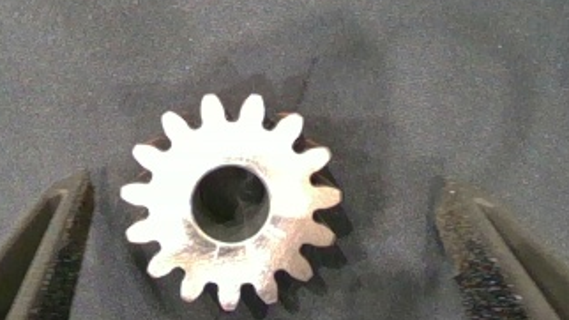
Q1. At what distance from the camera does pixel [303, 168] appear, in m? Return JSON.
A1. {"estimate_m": 0.107}

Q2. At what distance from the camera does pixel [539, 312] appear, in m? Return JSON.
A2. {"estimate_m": 0.089}

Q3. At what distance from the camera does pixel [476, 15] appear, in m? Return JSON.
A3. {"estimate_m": 0.135}

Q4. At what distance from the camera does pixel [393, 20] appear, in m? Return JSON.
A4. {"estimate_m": 0.133}

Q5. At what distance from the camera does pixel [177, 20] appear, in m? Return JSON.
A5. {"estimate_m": 0.128}

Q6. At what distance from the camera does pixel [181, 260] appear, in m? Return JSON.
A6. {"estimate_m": 0.105}

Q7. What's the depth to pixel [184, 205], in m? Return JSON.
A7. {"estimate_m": 0.104}

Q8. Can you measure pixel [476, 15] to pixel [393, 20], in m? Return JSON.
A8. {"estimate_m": 0.018}

